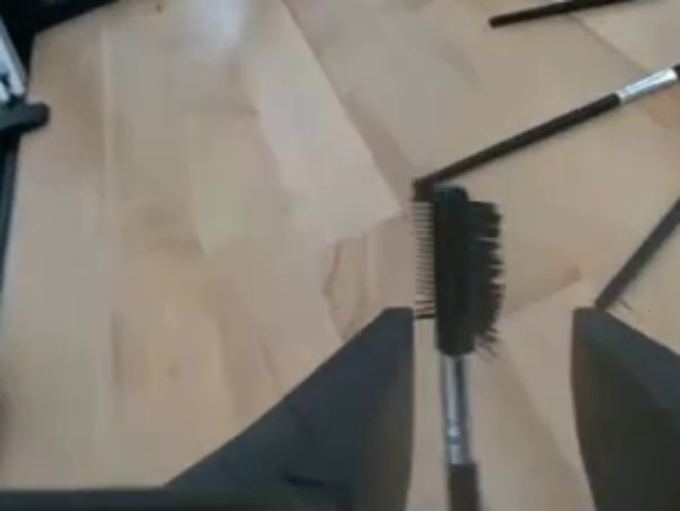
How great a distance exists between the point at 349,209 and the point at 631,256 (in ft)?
0.433

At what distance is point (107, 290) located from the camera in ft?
1.190

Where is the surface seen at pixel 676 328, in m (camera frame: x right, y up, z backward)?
(0.115, -0.025, -0.240)

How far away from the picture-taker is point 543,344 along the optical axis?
25.5cm

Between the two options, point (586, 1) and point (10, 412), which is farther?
point (586, 1)

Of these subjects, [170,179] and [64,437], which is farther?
[170,179]

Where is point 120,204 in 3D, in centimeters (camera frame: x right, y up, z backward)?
(-11.7, 2.8, -41.3)

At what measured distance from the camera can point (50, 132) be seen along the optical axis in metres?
0.501

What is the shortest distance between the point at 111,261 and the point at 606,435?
0.324 metres

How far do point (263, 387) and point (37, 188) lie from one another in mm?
242

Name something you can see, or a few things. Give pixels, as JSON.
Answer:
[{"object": "upright comb-headed brush", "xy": [461, 274]}]

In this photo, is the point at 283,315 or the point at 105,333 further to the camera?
the point at 105,333

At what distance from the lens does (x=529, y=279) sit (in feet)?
0.911

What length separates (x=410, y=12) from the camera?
1.511 ft

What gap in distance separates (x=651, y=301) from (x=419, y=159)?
0.140 meters

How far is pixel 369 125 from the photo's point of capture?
1.270 feet

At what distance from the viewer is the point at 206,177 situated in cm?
40.3

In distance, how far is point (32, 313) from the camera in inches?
14.55
